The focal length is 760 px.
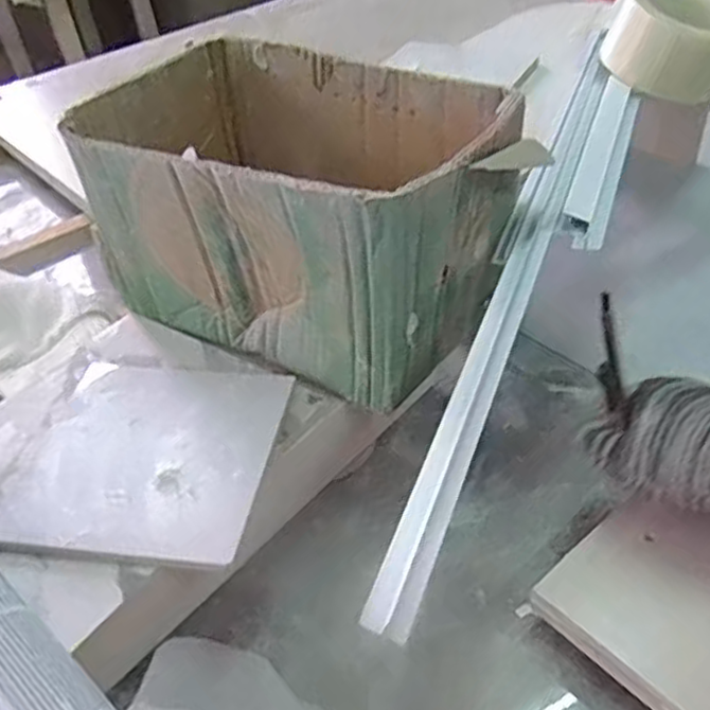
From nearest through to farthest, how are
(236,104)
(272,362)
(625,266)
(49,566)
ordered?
(49,566), (272,362), (236,104), (625,266)

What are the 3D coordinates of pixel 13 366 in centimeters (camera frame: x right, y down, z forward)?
(-28.6, 0.9, 63.4)

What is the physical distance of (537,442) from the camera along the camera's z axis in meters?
0.55

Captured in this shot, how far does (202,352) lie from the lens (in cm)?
55.0

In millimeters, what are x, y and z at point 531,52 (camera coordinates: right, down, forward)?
(167, -286, 714)

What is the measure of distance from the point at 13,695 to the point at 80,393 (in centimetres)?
23.4

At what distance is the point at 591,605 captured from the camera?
0.42 metres

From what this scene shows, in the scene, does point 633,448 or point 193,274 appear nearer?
point 633,448

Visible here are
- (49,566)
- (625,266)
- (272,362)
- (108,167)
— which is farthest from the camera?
(625,266)

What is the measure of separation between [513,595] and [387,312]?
0.19 m

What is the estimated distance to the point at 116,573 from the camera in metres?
0.41

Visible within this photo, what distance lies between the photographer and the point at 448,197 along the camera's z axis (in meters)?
0.43

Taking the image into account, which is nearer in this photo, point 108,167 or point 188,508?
point 188,508

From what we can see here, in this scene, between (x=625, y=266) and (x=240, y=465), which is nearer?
(x=240, y=465)

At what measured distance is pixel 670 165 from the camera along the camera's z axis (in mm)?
849

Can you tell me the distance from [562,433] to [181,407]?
273 millimetres

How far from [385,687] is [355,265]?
241 millimetres

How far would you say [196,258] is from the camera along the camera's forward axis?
1.672 ft

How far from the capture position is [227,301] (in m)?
0.53

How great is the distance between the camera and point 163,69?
22.19 inches

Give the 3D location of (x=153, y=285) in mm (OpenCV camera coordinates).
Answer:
(-150, -51, 561)

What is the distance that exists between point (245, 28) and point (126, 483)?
92.3 cm

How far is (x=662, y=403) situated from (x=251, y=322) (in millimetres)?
276
